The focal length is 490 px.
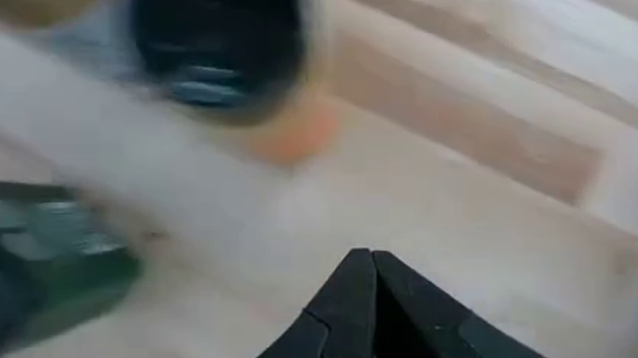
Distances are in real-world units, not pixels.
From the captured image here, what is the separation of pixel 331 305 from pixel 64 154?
19.4 centimetres

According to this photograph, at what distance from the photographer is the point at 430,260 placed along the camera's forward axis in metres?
0.215

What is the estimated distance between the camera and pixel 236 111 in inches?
4.63

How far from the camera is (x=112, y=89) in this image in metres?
0.228

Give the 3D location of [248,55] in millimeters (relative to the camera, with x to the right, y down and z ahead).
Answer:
(-16, -28, 111)

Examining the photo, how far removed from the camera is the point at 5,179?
0.747ft

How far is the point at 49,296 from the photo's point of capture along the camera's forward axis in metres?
0.152

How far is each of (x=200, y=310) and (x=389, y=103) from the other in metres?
0.125

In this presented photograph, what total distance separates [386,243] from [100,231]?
0.124 m

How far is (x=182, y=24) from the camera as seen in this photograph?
0.113 meters

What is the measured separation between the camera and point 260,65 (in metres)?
0.111

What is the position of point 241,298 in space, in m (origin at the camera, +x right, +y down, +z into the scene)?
(-0.034, 0.053, 0.218)

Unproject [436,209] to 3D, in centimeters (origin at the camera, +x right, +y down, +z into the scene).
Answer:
(5.2, 1.3, 21.6)

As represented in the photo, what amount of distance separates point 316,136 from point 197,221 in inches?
2.60

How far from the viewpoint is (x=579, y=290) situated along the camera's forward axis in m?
0.211

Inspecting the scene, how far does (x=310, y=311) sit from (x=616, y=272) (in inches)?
7.50

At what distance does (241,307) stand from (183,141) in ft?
0.260

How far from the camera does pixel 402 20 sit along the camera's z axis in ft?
0.730
